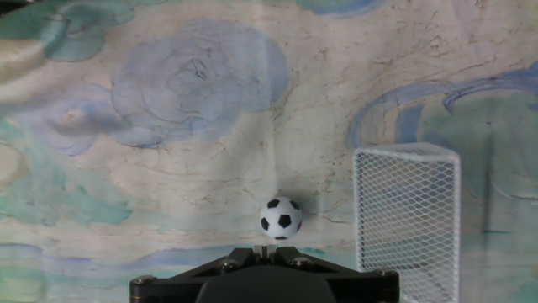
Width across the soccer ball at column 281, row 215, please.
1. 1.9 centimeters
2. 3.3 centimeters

2

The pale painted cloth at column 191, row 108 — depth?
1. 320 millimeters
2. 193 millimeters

1

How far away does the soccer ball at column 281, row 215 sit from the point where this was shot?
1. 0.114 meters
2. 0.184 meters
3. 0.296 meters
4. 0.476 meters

3

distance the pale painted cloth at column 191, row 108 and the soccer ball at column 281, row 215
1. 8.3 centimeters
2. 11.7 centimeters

2

